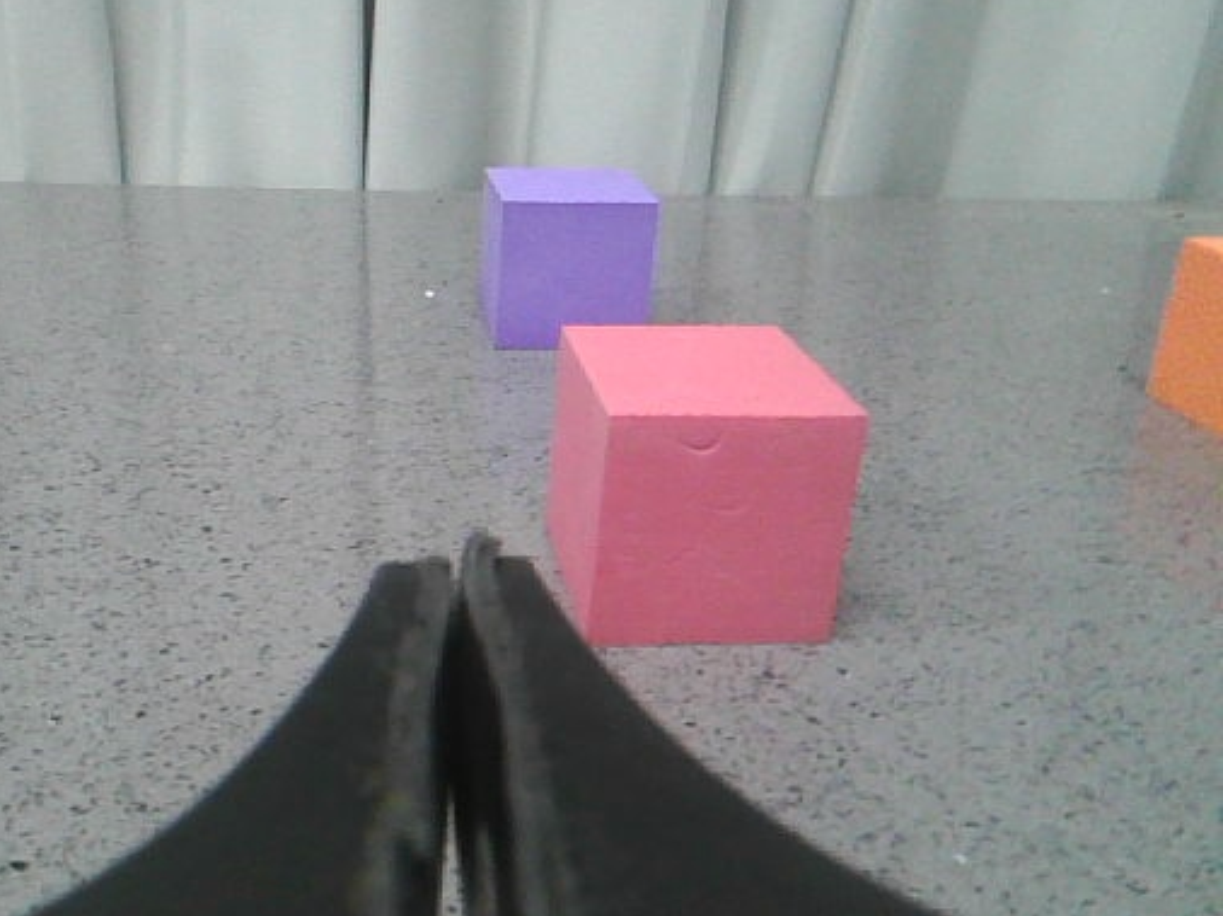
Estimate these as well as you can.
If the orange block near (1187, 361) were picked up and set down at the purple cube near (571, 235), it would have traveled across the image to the left.
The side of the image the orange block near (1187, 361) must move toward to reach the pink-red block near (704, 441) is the left.
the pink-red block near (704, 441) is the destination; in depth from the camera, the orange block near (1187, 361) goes closer
